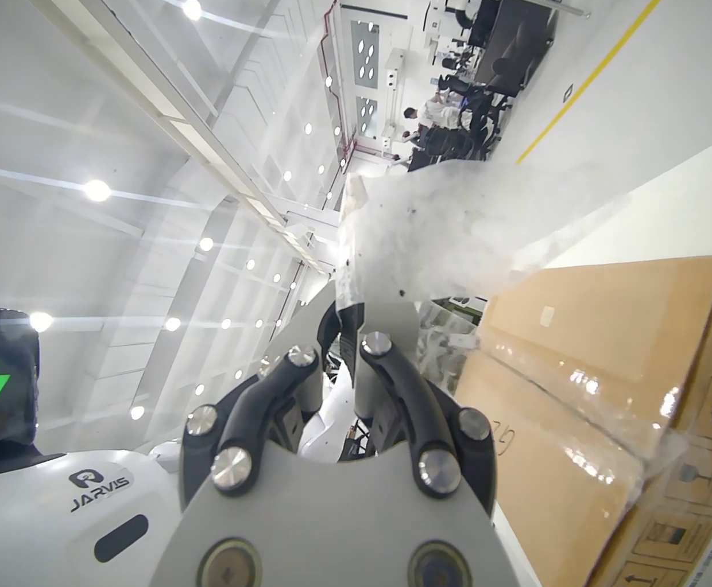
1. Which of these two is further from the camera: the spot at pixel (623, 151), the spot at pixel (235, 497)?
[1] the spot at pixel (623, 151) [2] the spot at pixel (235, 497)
[1]
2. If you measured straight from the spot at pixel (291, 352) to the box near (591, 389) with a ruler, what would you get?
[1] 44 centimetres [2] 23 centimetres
[2]
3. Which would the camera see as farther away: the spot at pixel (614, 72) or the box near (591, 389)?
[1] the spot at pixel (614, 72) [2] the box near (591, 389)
[1]
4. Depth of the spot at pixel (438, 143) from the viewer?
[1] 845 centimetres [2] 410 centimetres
[2]
